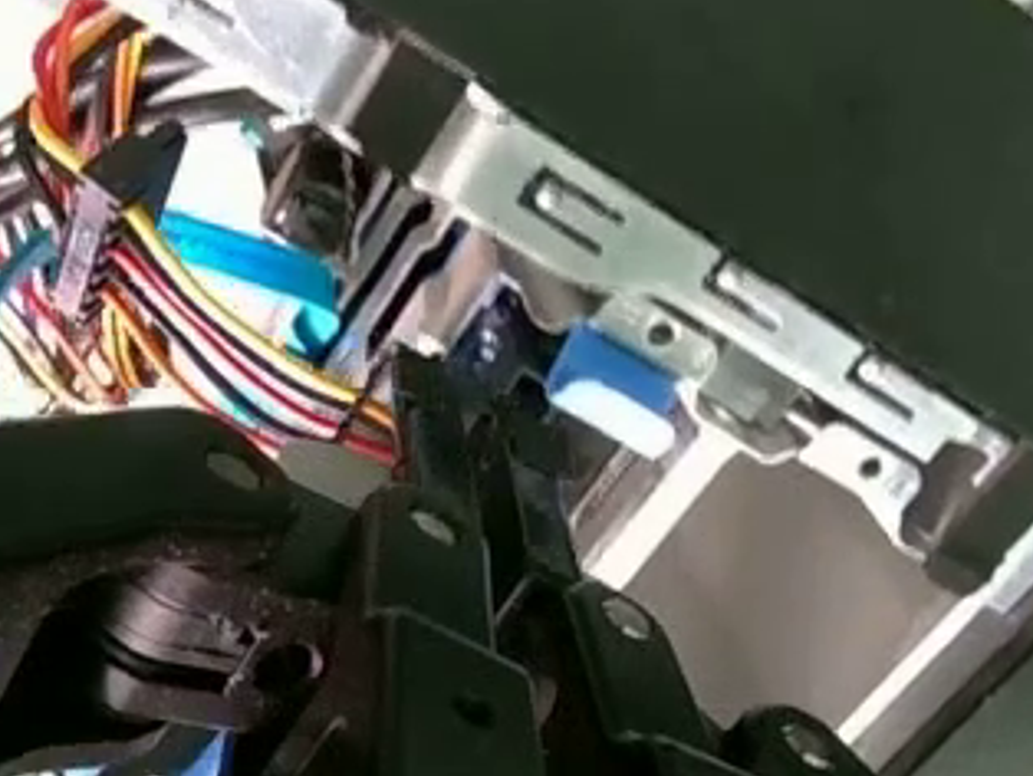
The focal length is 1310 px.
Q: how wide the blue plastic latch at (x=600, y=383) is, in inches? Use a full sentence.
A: Edge to edge, the blue plastic latch at (x=600, y=383) spans 0.4 inches.
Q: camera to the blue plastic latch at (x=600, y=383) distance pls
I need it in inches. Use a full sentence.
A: Along the camera's viewing axis, the blue plastic latch at (x=600, y=383) is 6.4 inches out.
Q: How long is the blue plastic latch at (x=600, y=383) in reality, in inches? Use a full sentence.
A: The longest side of the blue plastic latch at (x=600, y=383) is approximately 0.7 inches.
